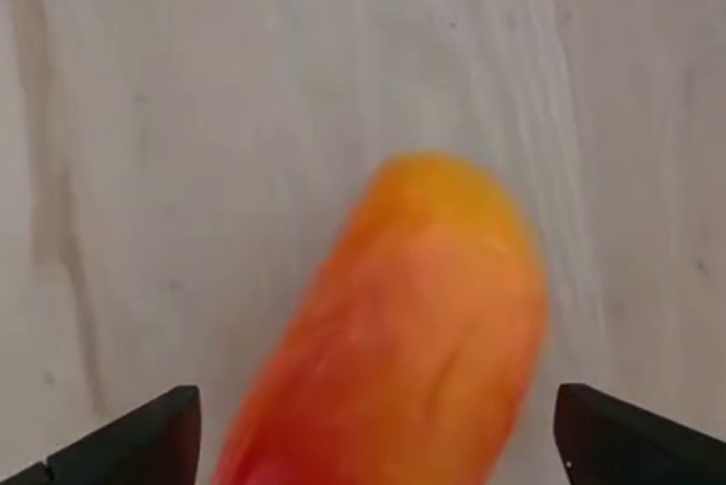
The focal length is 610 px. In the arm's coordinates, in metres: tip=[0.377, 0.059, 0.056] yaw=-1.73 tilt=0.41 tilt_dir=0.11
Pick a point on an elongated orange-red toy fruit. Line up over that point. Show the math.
Elongated orange-red toy fruit: at (383, 397)
Spot straight below the gripper: (378, 403)
Gap right in the image ≈ 0.001 m
Gap up in the image ≈ 0.001 m
Image right, in the arm's axes = (cos(yaw), sin(yaw)) = (cos(-1.73), sin(-1.73)) = (-0.159, -0.987)
Image up, in the arm's axes = (-sin(yaw), cos(yaw)) = (0.987, -0.159)
Move = gap right × image right + gap up × image up = 0.001 × (-0.159, -0.987) + 0.001 × (0.987, -0.159) = (0.001, -0.001) m
New position = tip + move = (0.377, 0.059) + (0.001, -0.001) = (0.378, 0.058) m
Distance to move = √(0.001² + (-0.001)²) = 0.001 m
Lined up before moving (within 0.02 m)? 0.001 < 0.02, so yes
